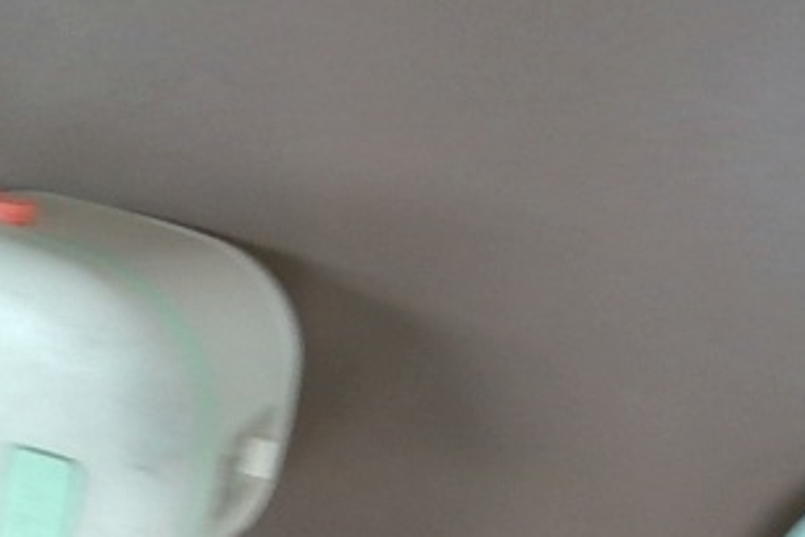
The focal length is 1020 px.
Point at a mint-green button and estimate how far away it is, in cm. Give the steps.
Position in the image: (38, 483)
Edge pixels: (2, 508), (74, 520)
Span in pixels = sqrt((74 - 2)**2 + (520 - 508)**2) = 73 px
Real span ~ 2.4 cm
Depth = focal length * real span / span in pixels = 1020 * 2.4 / 73 = 33.5 cm
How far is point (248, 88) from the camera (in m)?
0.485
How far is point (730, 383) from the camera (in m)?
0.484
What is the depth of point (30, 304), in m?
0.323
